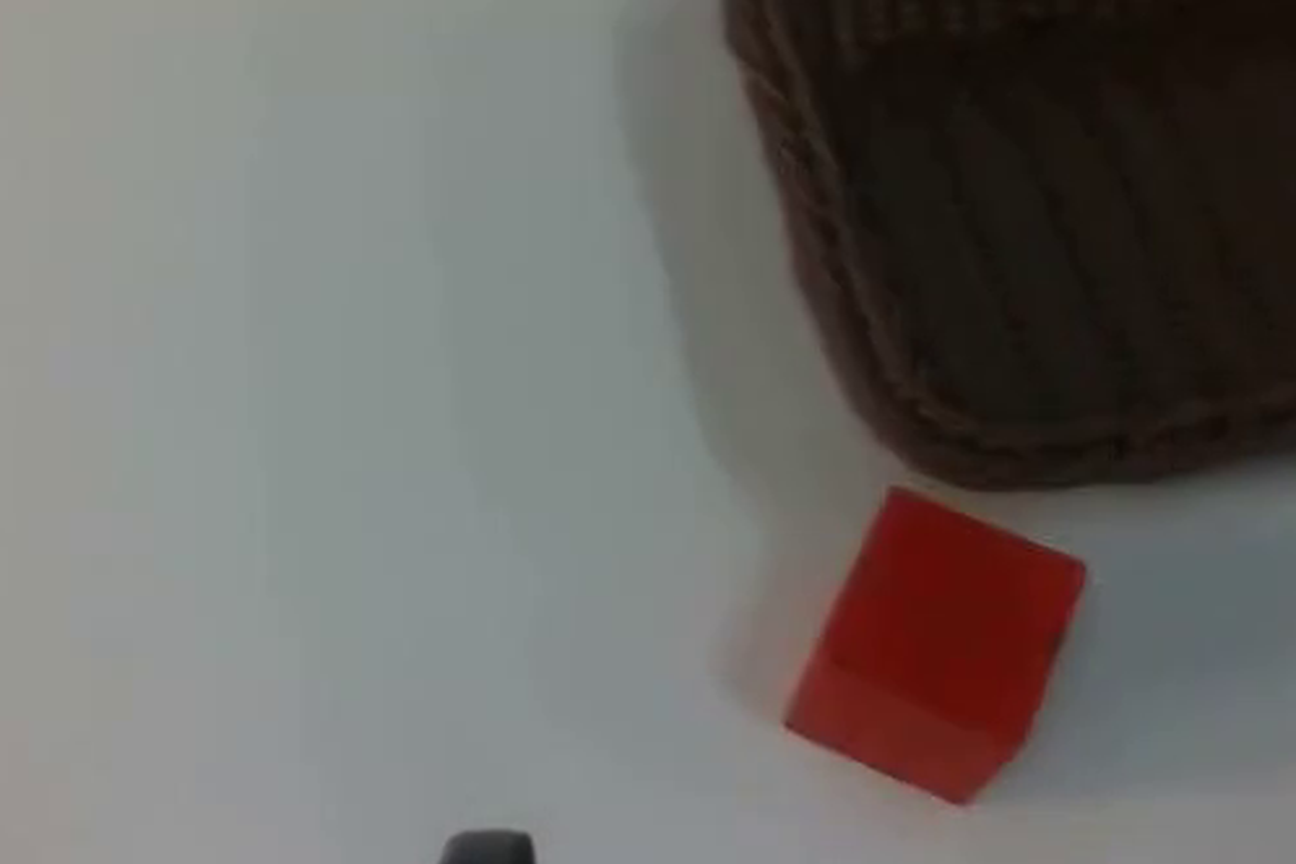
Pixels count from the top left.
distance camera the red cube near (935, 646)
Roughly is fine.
35 centimeters.
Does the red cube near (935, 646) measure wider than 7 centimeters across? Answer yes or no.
No.
